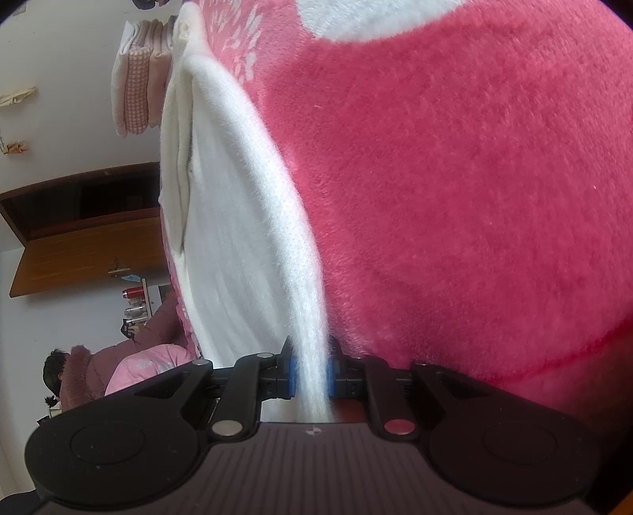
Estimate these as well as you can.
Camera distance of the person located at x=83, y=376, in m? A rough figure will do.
0.73 m
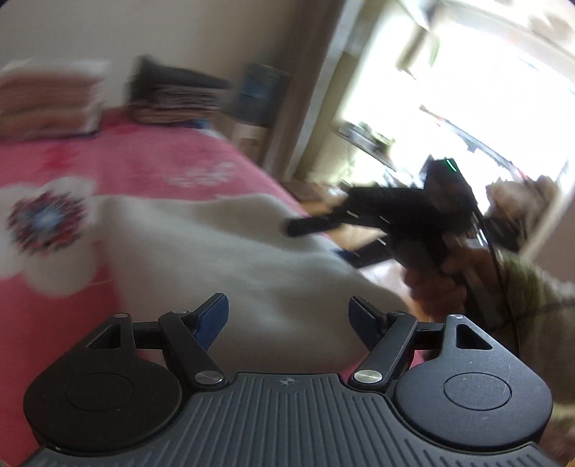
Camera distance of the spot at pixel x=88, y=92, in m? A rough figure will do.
0.39 m
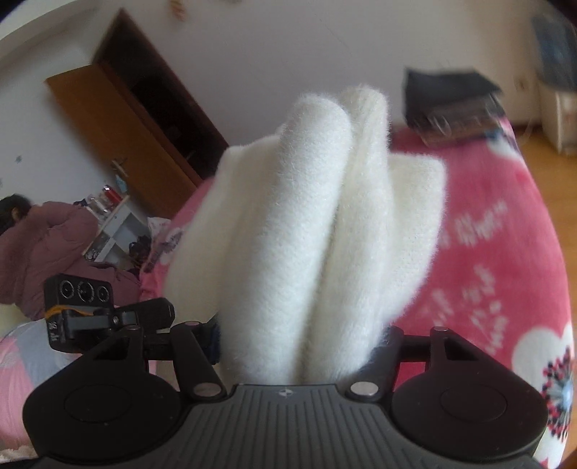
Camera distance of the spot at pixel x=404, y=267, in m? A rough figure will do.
0.09 m
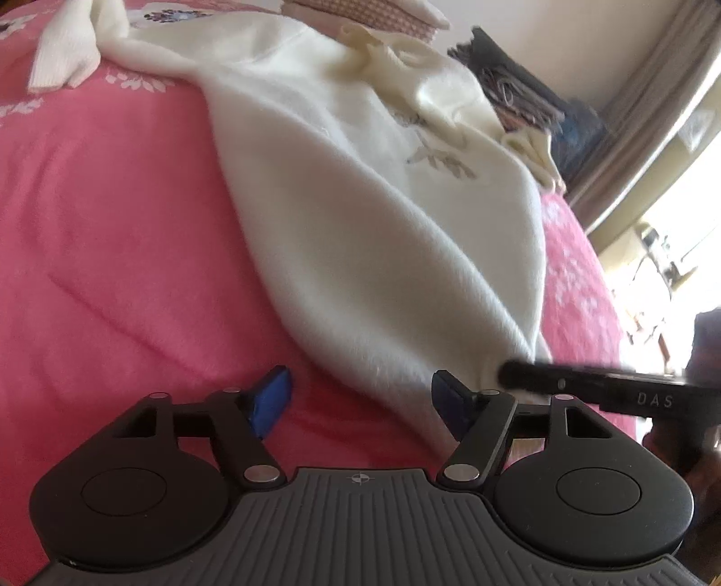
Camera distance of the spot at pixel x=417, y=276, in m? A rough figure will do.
0.15 m
